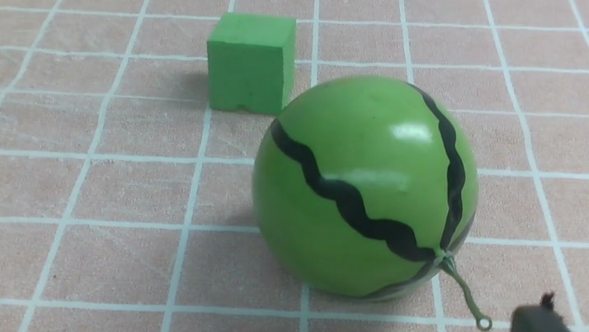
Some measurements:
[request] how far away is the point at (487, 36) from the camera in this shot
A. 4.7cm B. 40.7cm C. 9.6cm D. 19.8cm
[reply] B. 40.7cm
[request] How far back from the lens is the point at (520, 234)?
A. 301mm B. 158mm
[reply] A. 301mm
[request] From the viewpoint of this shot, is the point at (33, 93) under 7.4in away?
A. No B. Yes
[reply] A. No
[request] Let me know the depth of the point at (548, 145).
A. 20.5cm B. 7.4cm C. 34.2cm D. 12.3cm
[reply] C. 34.2cm
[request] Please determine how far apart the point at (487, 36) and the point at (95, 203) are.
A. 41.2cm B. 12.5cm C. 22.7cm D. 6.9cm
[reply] C. 22.7cm
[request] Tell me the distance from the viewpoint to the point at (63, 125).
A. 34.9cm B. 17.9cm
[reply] A. 34.9cm
